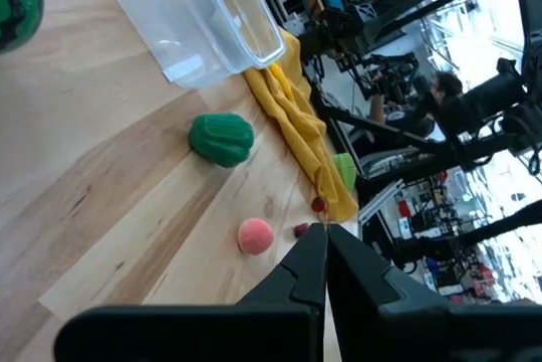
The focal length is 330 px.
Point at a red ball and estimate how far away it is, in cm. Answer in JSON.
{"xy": [255, 234], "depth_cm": 30.2}
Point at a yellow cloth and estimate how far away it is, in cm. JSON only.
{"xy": [280, 86], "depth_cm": 49.8}
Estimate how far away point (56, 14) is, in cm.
20.6
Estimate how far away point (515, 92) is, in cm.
51.9
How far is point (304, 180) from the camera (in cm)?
52.5
